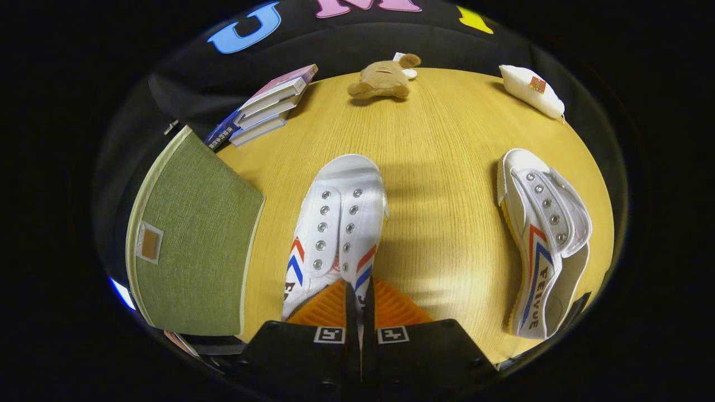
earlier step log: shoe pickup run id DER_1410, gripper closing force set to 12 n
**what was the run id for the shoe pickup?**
DER_1410

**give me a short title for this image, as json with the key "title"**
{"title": "gripper reaching for a white sneaker on a wooden table"}

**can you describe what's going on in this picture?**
a gripper with orange fingers is reaching toward a white lace-less sneaker on a wooden table, with a similar sneaker over to the right. a green fabric item sits on the left, and some books, a brown plush toy and a white pouch-like thing are toward the back. the background is black with some colorful letters on it.

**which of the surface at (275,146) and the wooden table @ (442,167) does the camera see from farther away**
the surface at (275,146)

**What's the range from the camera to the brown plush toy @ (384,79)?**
26.1 cm

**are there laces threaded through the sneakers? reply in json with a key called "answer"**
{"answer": "no"}

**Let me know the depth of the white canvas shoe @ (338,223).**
15.8 cm

